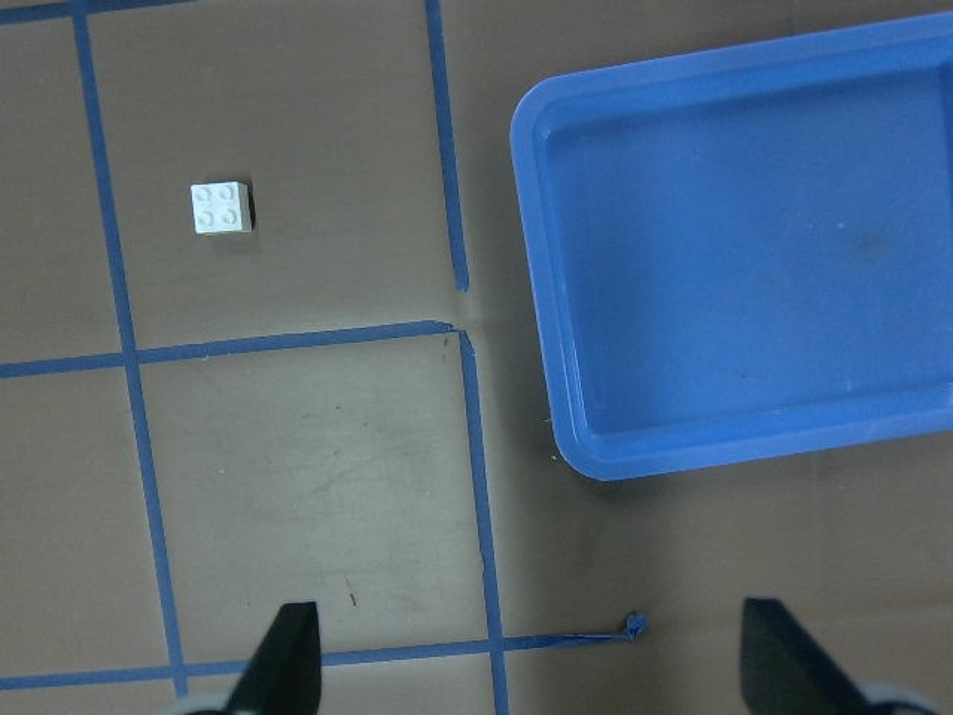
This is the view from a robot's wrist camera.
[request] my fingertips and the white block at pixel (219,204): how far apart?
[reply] Approx. 40.0 centimeters.
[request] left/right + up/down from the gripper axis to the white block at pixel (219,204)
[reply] Left 19.1 centimeters; up 13.0 centimeters.
